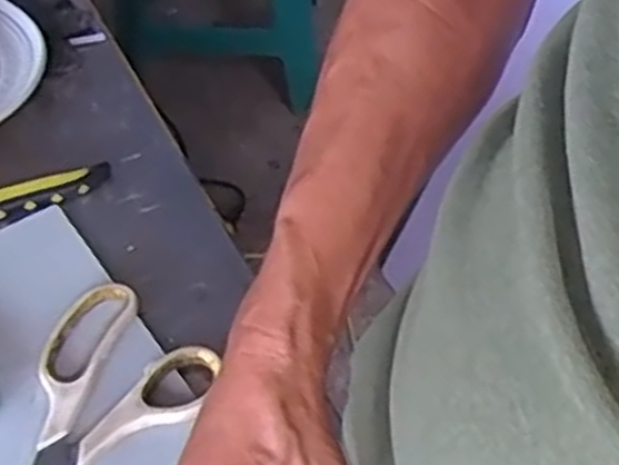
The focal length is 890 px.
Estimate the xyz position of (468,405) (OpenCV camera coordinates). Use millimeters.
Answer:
(47, 50, 259)

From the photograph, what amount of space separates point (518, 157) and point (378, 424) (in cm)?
17.4

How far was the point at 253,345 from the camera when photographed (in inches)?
13.32

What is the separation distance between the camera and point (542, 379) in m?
0.242

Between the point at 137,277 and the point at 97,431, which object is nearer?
the point at 97,431

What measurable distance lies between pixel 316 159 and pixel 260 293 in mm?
59

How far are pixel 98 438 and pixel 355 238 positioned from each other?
19.8 cm

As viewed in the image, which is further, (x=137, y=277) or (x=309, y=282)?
(x=137, y=277)

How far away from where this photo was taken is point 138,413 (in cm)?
48.1

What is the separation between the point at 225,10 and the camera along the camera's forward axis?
2035mm

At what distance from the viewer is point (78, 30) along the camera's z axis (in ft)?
2.266

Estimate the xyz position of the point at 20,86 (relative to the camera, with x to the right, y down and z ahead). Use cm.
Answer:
(-19.8, -10.1, 62.7)

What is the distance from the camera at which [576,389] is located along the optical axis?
219 mm

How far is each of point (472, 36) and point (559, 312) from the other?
0.650ft

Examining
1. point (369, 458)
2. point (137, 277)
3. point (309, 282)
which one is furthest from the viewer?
point (137, 277)

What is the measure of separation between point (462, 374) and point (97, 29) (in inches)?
20.39

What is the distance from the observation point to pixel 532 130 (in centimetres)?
27.9

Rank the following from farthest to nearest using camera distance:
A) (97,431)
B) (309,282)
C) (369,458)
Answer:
1. (97,431)
2. (369,458)
3. (309,282)

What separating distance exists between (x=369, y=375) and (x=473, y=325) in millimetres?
157

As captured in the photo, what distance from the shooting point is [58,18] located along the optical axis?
2.293 ft

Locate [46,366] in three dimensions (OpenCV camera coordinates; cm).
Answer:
(-14.2, 7.2, 49.9)

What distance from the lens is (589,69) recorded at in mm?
266
